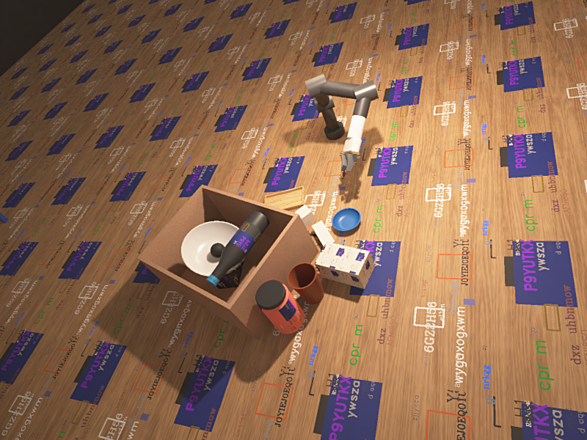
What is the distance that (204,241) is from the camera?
123.2 cm

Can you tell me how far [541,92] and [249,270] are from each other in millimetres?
1051

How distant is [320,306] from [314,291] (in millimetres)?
62

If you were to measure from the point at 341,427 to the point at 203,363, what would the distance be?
411 millimetres

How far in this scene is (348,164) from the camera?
1.190 metres

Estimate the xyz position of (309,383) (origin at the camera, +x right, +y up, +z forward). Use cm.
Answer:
(3.7, -37.9, 97.5)

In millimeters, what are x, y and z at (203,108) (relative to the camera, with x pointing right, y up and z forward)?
(-433, 536, 2024)

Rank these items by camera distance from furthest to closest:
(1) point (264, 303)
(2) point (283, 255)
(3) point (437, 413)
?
(2) point (283, 255) → (1) point (264, 303) → (3) point (437, 413)

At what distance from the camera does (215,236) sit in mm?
1243

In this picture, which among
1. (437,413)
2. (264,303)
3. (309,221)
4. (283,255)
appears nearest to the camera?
(437,413)

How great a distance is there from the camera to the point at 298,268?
1.086 meters

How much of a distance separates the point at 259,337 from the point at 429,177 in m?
0.670

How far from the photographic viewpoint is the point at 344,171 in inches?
48.37

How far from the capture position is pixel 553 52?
1392 millimetres

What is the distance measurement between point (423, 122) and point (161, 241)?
0.931 m

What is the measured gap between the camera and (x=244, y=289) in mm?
1001

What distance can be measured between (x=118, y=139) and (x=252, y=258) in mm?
1265

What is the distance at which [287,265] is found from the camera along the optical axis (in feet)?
3.649

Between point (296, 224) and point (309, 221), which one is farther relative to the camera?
point (309, 221)

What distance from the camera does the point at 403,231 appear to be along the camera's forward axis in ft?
3.779

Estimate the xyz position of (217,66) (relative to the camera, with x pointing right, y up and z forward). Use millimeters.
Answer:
(-412, 834, 2278)

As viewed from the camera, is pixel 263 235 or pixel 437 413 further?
pixel 263 235
